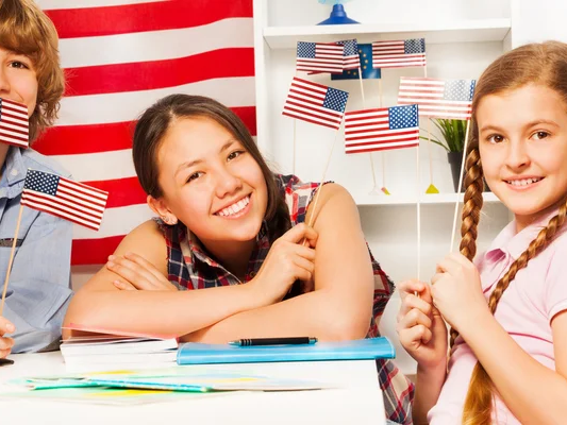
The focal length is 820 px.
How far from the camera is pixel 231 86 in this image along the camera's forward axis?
2897mm

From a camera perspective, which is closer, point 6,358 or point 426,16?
point 6,358

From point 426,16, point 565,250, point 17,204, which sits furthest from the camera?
point 426,16

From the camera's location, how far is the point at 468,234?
63.6 inches

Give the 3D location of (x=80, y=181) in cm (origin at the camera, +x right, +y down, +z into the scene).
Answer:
(-76, -12, 308)

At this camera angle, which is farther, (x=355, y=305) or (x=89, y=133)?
(x=89, y=133)

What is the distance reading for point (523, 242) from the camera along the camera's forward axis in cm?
149

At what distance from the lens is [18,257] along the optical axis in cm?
226

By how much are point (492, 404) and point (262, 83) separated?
147 cm

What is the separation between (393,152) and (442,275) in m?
1.44

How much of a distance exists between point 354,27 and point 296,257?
1.06 m

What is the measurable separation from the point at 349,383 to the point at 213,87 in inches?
75.4

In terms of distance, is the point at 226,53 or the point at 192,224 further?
the point at 226,53

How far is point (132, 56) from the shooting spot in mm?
3024

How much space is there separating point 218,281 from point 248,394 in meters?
1.01

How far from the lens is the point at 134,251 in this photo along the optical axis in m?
2.02

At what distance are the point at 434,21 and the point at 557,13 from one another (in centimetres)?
50

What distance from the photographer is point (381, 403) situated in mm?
1031

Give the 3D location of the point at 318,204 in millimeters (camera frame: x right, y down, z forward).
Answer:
(86, -20, 2026)

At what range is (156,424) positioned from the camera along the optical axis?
0.96m

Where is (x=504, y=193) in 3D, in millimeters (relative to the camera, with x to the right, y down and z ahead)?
(400, -34, 1491)

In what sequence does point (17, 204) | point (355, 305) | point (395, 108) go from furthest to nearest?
point (17, 204)
point (395, 108)
point (355, 305)

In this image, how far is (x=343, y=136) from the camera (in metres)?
2.83
